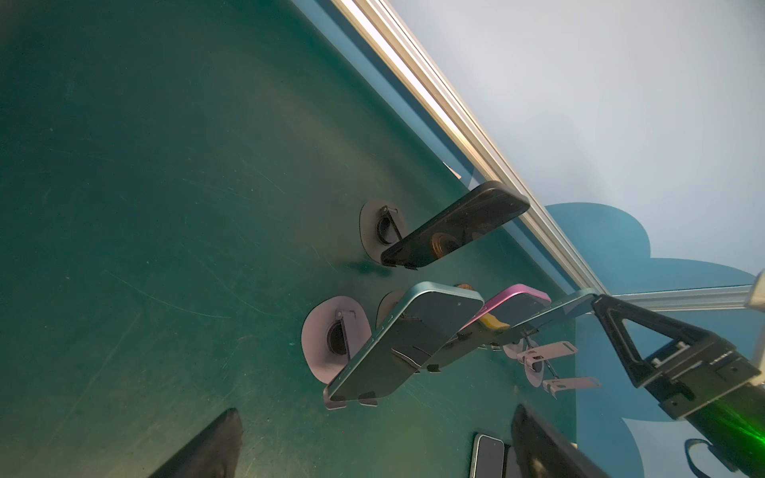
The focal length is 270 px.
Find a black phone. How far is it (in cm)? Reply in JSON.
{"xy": [492, 204], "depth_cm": 22.5}
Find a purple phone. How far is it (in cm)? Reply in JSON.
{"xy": [519, 301], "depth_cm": 21.8}
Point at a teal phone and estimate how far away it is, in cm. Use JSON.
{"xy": [434, 311], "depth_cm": 18.1}
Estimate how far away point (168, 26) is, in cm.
23.3
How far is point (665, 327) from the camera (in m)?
0.215
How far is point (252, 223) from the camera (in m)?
0.250
